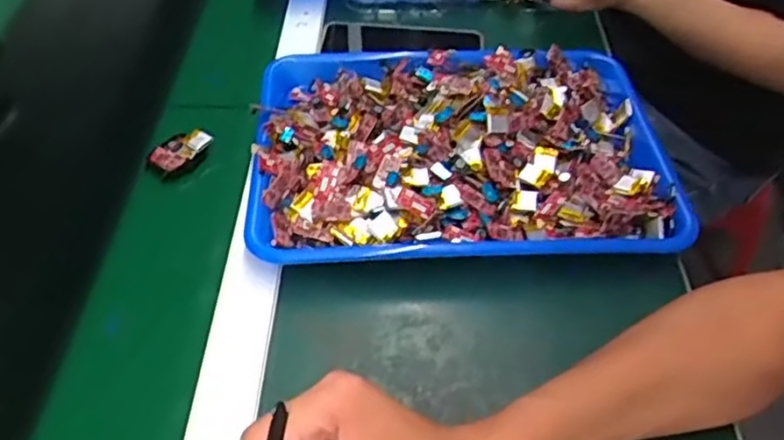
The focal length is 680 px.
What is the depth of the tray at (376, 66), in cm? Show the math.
Endpoints: (245, 212), (687, 198)
Real size ≈ 36.3 cm
Apparent size = sqrt((687 - 245)^2 + (212 - 198)^2) = 442 px
Distance from the camera = focal length * real size / apparent size = 680 * 36.3 / 442 = 55.8 cm
